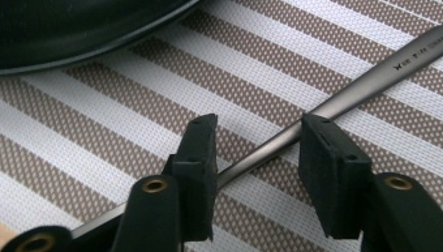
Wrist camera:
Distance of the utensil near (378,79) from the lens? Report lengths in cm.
As far as I can tell, the utensil near (378,79) is 11.1 centimeters from the camera.
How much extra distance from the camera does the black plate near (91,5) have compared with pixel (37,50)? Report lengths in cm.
Compared with pixel (37,50), the black plate near (91,5) is farther from the lens by 2.0 centimeters.
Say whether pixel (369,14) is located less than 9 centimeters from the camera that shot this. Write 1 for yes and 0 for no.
0
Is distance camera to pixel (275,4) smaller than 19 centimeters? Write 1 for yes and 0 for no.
1
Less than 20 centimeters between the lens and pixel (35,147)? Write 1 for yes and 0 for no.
1
